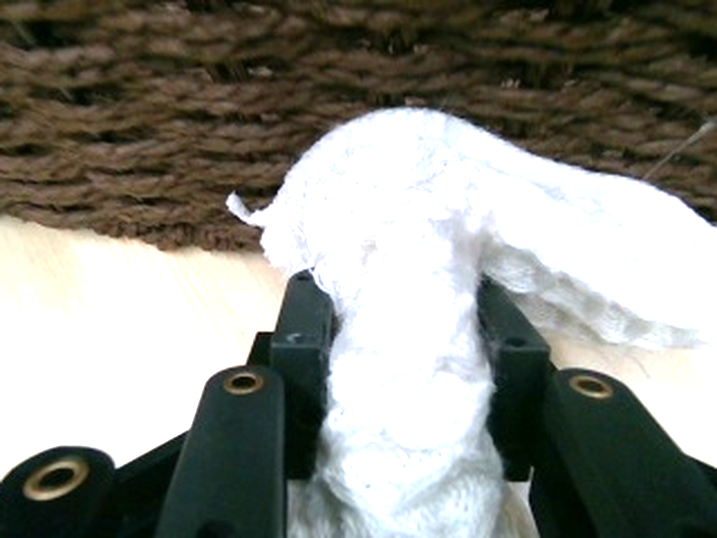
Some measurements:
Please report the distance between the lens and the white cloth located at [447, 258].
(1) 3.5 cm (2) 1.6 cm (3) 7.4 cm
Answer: 3
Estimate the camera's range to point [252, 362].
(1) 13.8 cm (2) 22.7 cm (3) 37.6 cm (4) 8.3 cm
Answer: 4
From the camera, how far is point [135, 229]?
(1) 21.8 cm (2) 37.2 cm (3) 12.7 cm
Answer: 3
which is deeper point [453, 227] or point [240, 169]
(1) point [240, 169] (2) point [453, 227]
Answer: 1
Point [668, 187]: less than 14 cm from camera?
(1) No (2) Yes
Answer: 2
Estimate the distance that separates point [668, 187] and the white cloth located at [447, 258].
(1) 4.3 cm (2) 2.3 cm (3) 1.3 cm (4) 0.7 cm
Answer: 1
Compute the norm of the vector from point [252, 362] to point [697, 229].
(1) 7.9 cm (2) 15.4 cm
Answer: 1
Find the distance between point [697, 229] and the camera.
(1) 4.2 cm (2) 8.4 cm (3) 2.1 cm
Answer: 2
